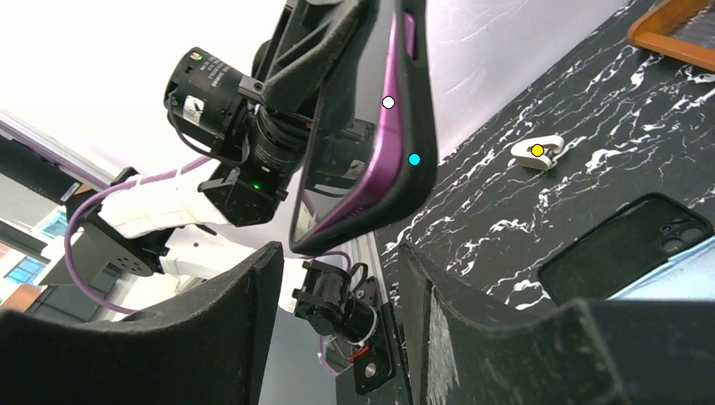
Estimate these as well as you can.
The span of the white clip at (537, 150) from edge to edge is 4.7cm.
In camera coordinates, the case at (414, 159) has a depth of 8.9cm.
